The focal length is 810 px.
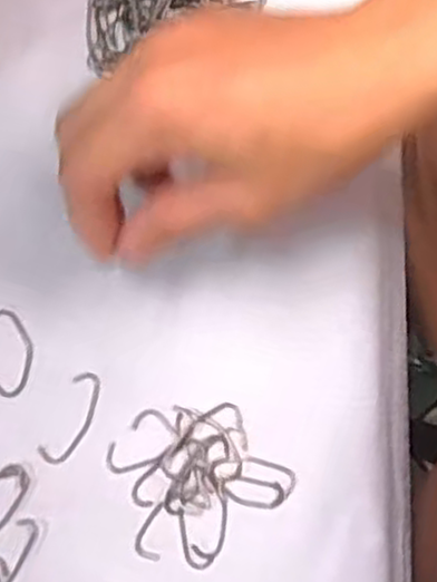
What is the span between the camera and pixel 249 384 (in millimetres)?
331

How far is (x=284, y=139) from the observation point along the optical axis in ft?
0.759

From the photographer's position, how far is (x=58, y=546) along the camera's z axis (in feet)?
1.075

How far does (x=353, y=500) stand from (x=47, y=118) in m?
0.203

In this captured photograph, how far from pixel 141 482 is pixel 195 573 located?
0.039 metres

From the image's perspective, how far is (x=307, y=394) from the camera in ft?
1.089

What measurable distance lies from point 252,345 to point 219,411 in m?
0.029

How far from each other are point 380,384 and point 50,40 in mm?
206

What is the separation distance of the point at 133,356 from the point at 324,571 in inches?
4.27

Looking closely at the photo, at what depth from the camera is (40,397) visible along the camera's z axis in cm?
33.5

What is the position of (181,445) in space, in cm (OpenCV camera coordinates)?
(-1.4, 5.9, 32.6)

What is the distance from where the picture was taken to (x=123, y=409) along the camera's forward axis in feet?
1.088

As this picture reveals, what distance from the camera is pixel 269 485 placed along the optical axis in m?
0.325

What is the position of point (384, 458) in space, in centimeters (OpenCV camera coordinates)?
(6.6, 6.5, 33.0)

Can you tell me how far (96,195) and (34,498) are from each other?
0.443ft

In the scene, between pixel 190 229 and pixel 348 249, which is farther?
pixel 348 249

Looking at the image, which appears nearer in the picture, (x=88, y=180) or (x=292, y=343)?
(x=88, y=180)

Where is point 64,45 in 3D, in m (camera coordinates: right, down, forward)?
(-0.069, -0.110, 0.353)

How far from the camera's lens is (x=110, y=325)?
335 millimetres

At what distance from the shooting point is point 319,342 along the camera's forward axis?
33.5 cm

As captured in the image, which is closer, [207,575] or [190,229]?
[190,229]
